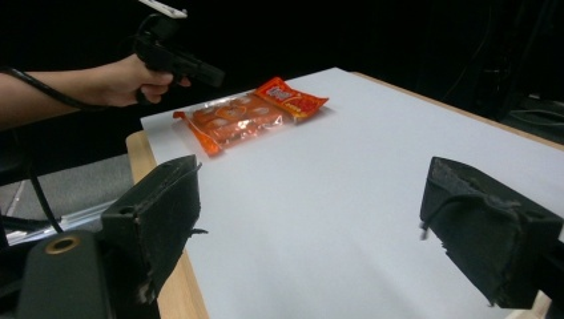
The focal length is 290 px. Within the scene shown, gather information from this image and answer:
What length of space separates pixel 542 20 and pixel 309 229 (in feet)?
5.08

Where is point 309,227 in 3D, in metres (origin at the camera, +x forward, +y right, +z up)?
(0.321, 0.031, -0.077)

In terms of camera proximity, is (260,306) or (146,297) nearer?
(146,297)

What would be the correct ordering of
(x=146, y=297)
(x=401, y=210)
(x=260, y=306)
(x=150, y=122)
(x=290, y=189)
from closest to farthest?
1. (x=146, y=297)
2. (x=260, y=306)
3. (x=401, y=210)
4. (x=290, y=189)
5. (x=150, y=122)

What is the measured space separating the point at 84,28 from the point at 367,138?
1.08 meters

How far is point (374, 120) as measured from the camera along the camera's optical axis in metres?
0.52

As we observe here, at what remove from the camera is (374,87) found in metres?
0.64

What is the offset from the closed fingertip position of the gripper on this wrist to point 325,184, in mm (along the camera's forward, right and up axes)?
(269, 49, -27)

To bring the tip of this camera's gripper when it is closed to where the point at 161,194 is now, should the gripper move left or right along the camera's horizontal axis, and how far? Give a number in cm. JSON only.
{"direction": "left", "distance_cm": 3.9}

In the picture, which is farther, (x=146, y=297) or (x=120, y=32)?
(x=120, y=32)

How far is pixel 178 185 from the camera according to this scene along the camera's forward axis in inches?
3.16

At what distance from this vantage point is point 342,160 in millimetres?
421

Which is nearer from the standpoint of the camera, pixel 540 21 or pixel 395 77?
pixel 540 21

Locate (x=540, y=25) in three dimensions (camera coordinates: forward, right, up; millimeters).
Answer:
(1232, 1109, 570)

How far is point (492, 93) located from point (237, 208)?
1.81m

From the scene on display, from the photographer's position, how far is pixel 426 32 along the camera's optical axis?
4.544ft

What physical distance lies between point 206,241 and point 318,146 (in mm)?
225

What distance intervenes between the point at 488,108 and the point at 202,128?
1.76 m

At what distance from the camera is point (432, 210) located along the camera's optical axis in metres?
0.09

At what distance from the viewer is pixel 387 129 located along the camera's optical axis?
1.592ft

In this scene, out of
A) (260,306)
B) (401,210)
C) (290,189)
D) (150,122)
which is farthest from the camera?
(150,122)

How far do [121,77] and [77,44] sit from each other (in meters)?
0.80

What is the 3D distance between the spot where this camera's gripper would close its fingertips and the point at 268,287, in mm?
191

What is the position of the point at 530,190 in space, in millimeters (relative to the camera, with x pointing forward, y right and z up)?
(342, 296, -38)

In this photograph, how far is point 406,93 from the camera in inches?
23.52

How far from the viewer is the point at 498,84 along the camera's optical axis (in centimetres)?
157.4

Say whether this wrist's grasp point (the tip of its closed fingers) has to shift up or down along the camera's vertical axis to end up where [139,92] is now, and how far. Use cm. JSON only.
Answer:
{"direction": "up", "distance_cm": 11.8}
